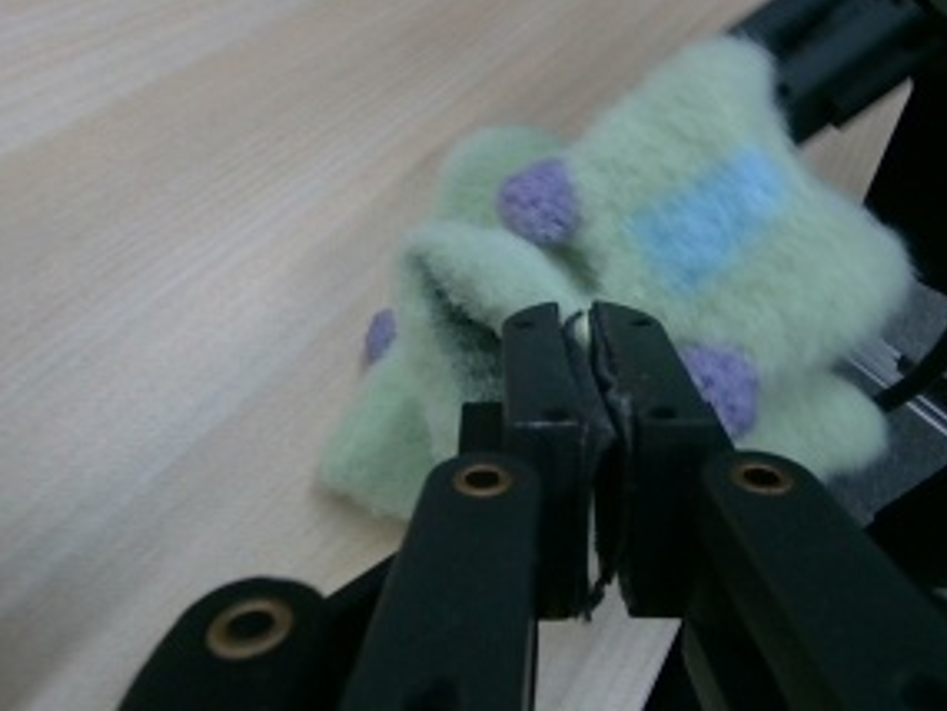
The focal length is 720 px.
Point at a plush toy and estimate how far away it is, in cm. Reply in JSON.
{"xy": [672, 220], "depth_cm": 12.4}
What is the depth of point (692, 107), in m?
0.133
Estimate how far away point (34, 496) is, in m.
0.134
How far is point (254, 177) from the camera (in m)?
0.188
